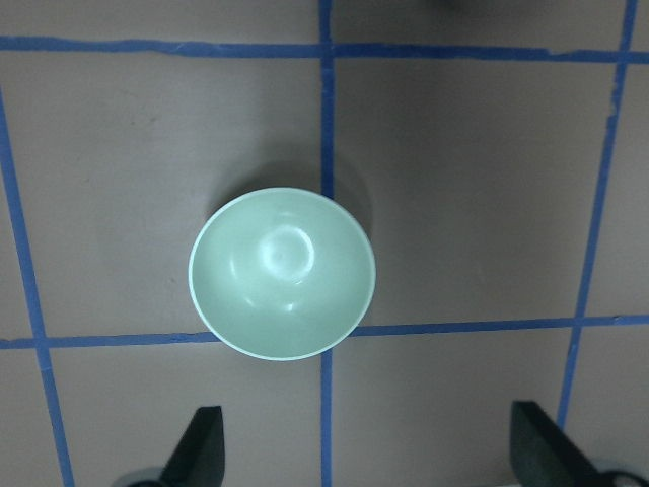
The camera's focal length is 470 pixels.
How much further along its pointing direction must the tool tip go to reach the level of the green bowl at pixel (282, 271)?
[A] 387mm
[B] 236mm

[B] 236mm

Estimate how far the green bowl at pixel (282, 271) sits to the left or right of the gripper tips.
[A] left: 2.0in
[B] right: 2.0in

[A] left: 2.0in

